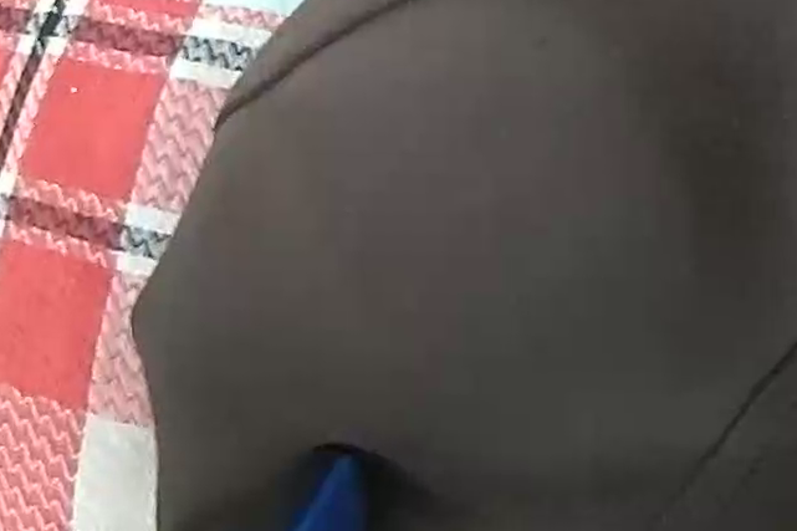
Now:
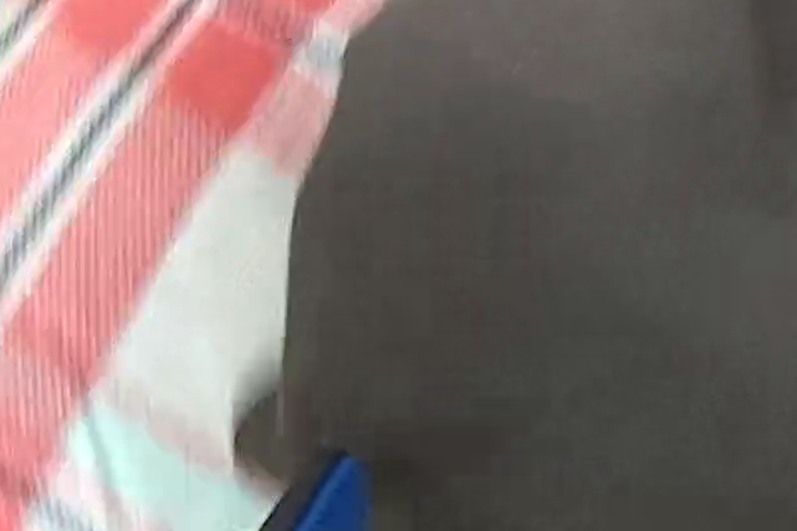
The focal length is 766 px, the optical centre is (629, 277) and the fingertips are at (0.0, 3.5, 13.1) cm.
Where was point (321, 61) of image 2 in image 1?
[150, 245]
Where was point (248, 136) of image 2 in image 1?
[98, 394]
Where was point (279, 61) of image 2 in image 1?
[101, 268]
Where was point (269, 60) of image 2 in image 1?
[88, 271]
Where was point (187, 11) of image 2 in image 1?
out of view
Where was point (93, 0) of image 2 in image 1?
out of view
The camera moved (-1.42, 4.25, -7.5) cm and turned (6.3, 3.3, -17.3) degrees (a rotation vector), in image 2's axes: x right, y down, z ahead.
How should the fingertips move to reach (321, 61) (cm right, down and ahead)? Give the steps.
Same point in image 1: (150, 245)
Lens distortion: too large to triangulate
Estimated depth ≈ 21.6 cm
Right of the camera ≈ -9.5 cm
Down from the camera ≈ -6.7 cm
Offset = (right, down, depth) - fingertips = (-9.5, -6.7, 21.6) - (0.0, 3.5, 13.1) = (-9.5, -10.2, 8.5) cm
Between the fingers? no
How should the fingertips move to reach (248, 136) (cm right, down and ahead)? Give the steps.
Same point in image 1: (98, 394)
Lens distortion: too large to triangulate
Estimated depth ≈ 19.9 cm
Right of the camera ≈ -11.0 cm
Down from the camera ≈ -4.1 cm
Offset = (right, down, depth) - fingertips = (-11.0, -4.1, 19.9) - (0.0, 3.5, 13.1) = (-11.0, -7.6, 6.8) cm
Between the fingers? no
